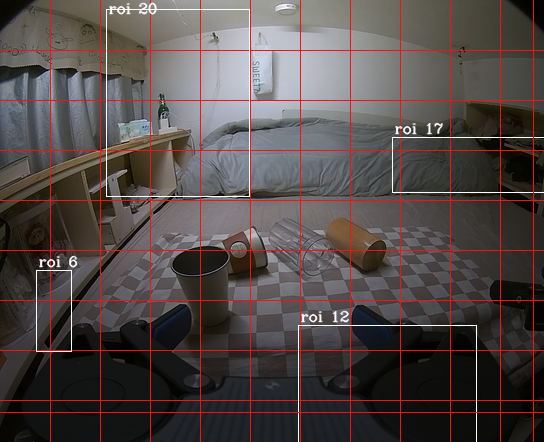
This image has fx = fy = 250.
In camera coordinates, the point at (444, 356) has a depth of 6.4 cm.
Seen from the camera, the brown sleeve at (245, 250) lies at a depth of 46.5 cm.
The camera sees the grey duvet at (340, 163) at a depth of 116.6 cm.
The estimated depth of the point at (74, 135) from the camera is 75.3 cm.
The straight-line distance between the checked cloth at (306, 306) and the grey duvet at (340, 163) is 95.7 cm.
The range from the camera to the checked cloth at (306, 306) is 40.5 cm.
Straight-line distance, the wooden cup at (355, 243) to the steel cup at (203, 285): 30.3 cm.
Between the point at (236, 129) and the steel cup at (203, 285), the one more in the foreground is the steel cup at (203, 285).
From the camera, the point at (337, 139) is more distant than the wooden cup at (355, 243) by 76.8 cm.
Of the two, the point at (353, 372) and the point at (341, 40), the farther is the point at (341, 40).
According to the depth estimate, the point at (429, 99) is 129.0 cm from the camera.
